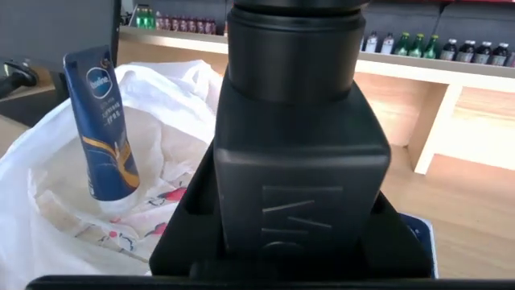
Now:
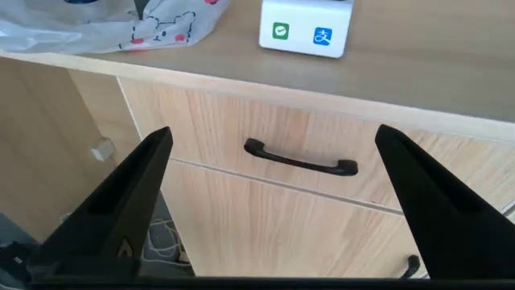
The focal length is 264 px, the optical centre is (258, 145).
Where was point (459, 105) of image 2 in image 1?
out of view
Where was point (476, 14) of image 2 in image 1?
out of view
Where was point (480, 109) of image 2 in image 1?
out of view
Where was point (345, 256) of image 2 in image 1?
out of view
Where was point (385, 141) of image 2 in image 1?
on the gripper
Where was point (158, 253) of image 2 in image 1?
out of view
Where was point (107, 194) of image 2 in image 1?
on the gripper
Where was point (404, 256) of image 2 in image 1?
out of view
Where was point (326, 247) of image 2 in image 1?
out of view
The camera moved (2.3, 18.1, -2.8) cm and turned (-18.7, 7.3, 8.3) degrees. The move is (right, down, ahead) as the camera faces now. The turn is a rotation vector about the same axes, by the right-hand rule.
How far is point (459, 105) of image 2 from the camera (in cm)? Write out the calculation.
Match in image 1: out of view, so can't triangulate
Depth by eye ≈ 17.6 cm
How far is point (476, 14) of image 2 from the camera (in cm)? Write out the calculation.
Match in image 1: out of view, so can't triangulate
Depth by eye ≈ 28.7 cm
